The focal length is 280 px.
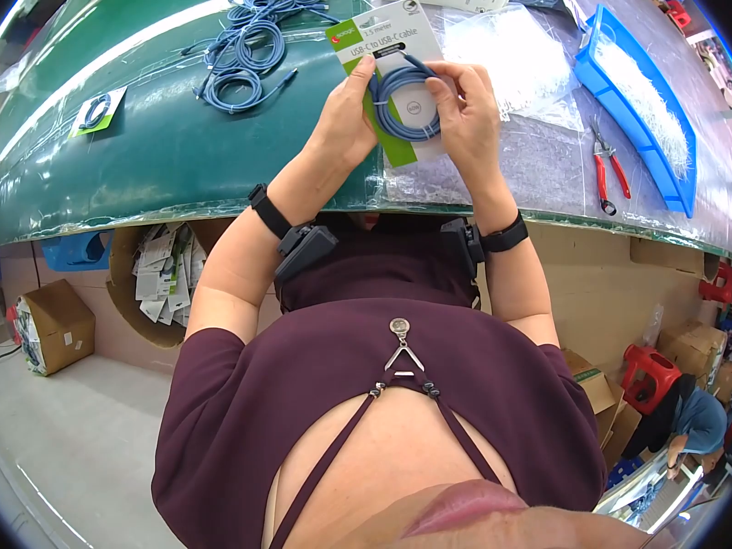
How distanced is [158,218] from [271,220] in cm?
25.0

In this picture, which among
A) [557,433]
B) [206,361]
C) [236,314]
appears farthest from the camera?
[236,314]

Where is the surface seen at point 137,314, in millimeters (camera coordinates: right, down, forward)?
(-826, 153, 762)

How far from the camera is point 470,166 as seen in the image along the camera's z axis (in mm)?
243

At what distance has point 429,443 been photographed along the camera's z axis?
163 mm

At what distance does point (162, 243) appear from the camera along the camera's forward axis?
0.75 m

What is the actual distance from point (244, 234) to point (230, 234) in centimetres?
2.5

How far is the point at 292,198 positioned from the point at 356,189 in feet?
0.36

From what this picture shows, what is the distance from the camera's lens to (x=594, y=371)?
901 mm

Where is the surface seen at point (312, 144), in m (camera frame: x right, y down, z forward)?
(-0.051, -0.125, 0.247)

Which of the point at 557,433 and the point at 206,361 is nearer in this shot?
the point at 557,433

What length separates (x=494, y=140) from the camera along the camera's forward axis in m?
0.23

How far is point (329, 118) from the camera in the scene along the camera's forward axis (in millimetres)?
235

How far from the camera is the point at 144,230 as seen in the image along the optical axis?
0.79 metres

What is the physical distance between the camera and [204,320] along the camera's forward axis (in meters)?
0.26

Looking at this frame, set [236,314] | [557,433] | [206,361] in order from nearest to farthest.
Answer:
[557,433] < [206,361] < [236,314]

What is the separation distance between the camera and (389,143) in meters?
0.29

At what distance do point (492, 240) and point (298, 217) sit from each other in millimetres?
212

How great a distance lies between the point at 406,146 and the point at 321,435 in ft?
0.96

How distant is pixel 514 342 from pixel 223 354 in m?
0.26

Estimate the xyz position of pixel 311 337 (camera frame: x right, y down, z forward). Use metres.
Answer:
(-0.044, 0.051, 0.222)
